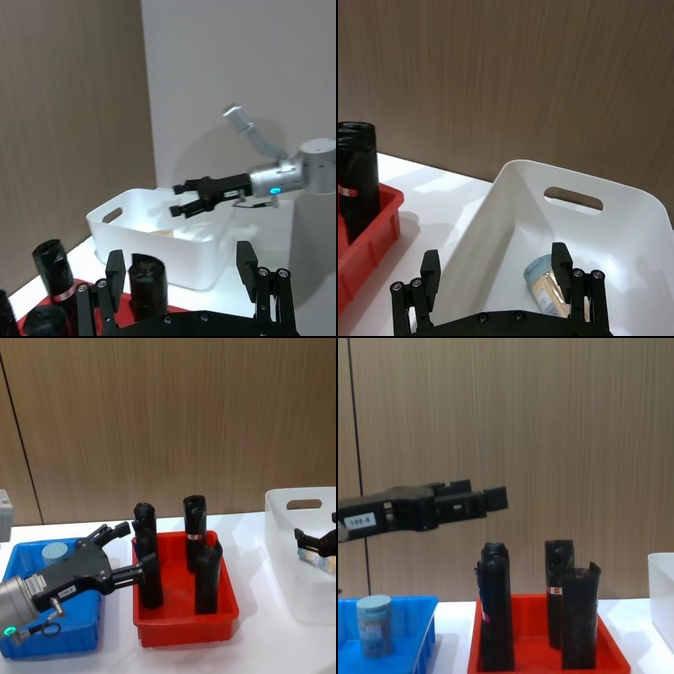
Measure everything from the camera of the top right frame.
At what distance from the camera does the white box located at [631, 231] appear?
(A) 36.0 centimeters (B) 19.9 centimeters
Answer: A
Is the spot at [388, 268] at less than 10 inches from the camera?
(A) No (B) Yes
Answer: A
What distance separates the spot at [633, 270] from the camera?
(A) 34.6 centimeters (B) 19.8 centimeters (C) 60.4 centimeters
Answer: A
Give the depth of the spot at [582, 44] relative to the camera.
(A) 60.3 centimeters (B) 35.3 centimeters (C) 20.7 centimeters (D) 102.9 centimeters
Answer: B
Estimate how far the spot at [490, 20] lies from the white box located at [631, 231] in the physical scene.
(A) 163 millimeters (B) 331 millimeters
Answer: B
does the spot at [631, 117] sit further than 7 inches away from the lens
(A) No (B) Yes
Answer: B
